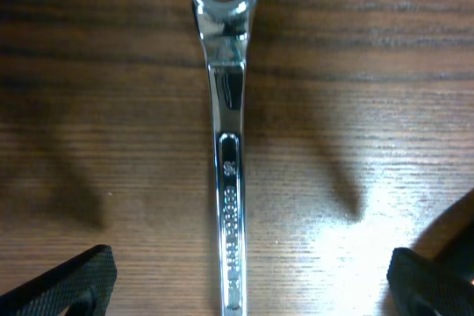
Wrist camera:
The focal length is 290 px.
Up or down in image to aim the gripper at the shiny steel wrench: up
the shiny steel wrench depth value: 7.6 cm
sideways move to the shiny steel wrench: 0.7 cm left
